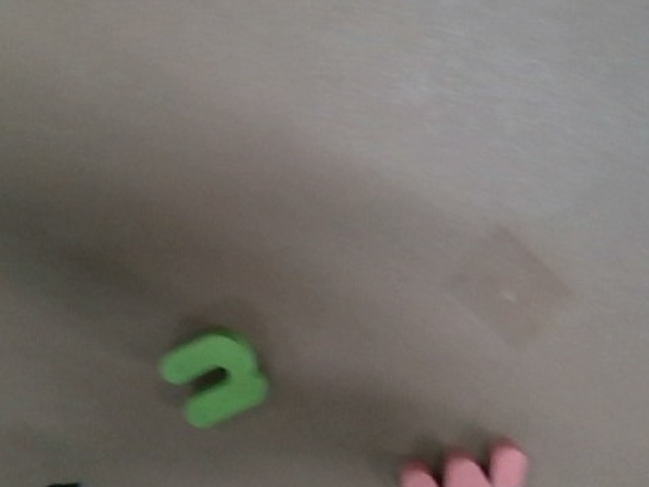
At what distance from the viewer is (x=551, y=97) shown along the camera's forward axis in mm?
198

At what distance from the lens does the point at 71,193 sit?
20.3cm

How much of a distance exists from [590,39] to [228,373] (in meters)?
0.139

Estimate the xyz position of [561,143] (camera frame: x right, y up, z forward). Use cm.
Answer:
(6.7, 2.8, 20.0)

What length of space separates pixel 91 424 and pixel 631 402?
0.162 meters

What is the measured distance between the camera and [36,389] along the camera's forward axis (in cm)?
21.2

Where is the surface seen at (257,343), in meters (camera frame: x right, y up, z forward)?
(-0.019, -0.029, 0.210)

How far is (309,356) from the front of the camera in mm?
210

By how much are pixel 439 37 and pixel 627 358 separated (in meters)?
0.109

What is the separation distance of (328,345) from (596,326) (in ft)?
0.260

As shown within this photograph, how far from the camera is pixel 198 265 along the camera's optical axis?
206mm

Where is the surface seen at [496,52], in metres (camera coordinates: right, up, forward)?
(0.047, 0.053, 0.197)

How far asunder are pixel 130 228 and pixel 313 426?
0.079 meters

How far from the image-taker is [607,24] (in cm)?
19.5

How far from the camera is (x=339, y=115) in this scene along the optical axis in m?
0.199

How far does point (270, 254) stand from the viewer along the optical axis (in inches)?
8.10

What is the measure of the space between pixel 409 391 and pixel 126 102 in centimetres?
11.6

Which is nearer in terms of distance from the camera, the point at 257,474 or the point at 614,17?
the point at 614,17

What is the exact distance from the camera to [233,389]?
0.204 m
